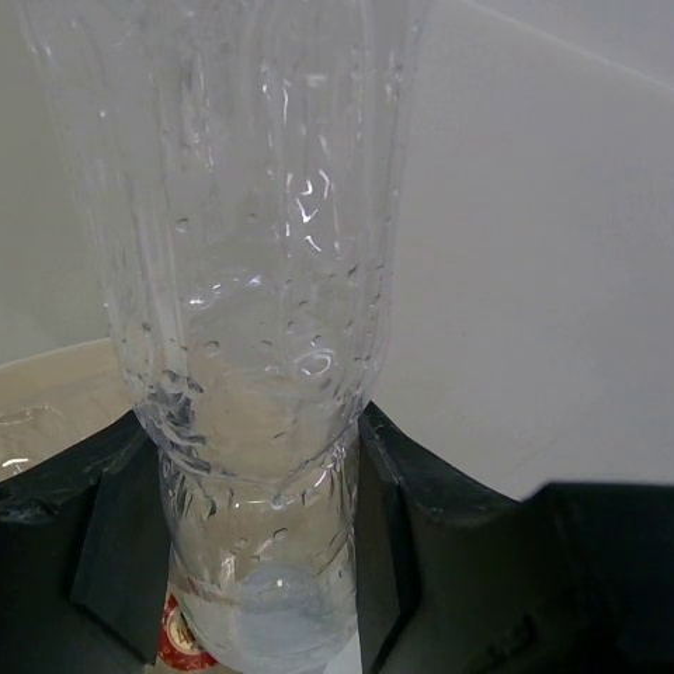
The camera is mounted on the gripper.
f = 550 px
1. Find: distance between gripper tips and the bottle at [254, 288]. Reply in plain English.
4.7cm away.
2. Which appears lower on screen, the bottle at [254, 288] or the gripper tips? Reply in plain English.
In the image, the gripper tips appear lower than the bottle at [254, 288].
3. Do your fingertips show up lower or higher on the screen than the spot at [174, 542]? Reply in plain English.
In the picture, the fingertips appear higher than the spot at [174, 542].
